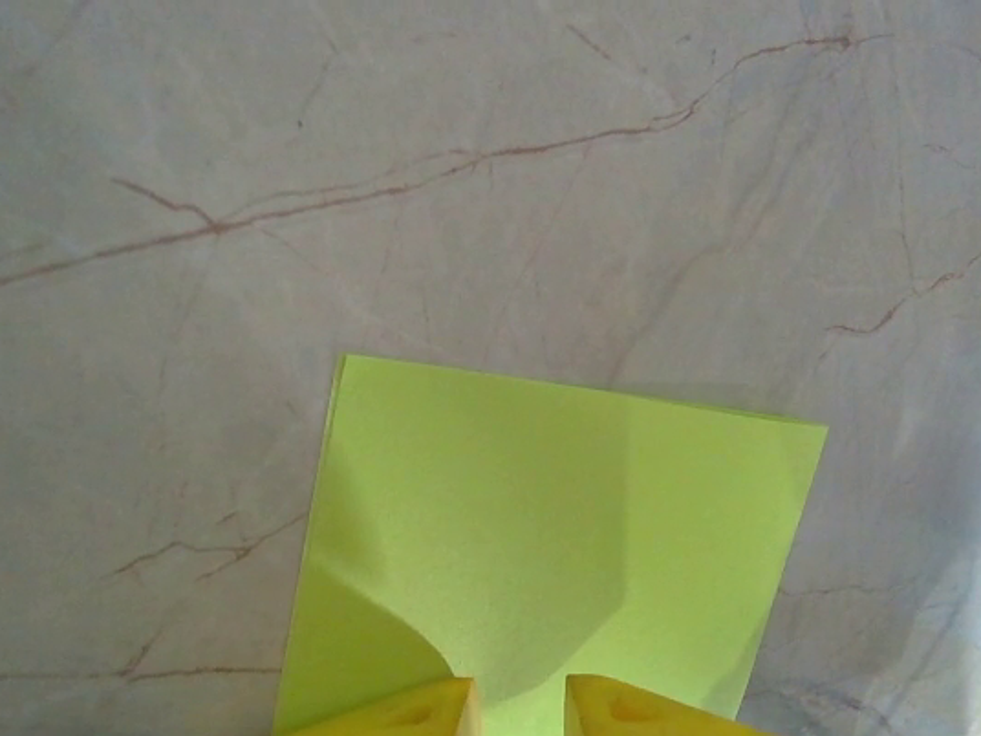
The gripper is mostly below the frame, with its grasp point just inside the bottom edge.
TCP vertical move in camera frame for the paper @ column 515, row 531 ... up
depth at the paper (millimetres) ... 89
